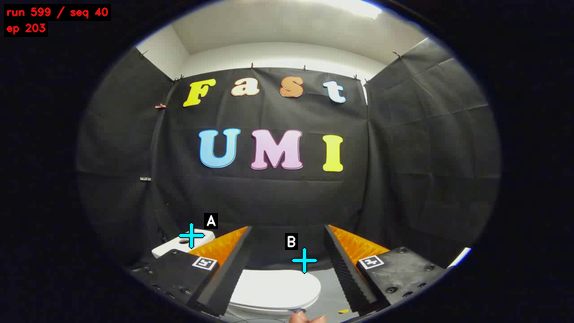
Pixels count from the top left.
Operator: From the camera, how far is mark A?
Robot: 50.2 centimeters
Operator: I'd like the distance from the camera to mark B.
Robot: 97.1 centimeters
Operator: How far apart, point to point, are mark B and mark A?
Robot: 94.7 centimeters
